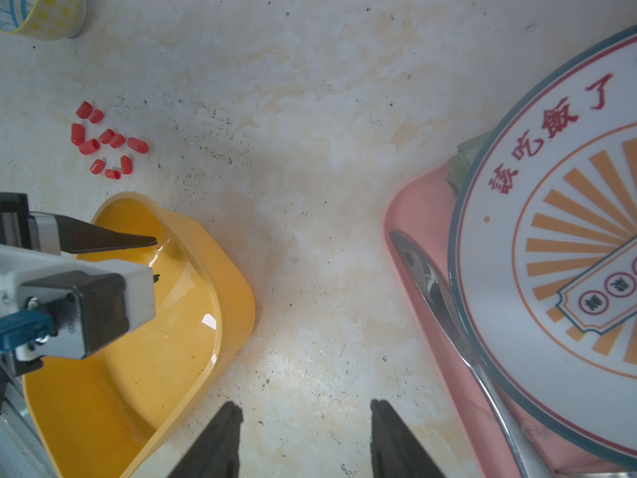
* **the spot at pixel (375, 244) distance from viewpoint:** 21cm
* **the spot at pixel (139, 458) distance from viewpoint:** 20cm
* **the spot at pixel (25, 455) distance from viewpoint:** 34cm
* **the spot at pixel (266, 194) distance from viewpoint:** 24cm
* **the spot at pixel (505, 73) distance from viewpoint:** 19cm
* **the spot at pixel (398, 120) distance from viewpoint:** 21cm
